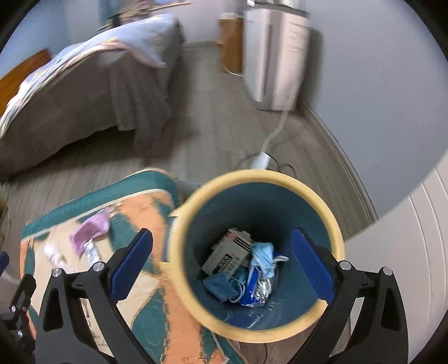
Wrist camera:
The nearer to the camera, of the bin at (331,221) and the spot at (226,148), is the bin at (331,221).
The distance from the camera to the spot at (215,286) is 0.331 m.
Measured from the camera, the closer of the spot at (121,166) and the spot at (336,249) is the spot at (336,249).
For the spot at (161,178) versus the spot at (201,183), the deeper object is the spot at (201,183).
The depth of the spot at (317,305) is 0.162 m.
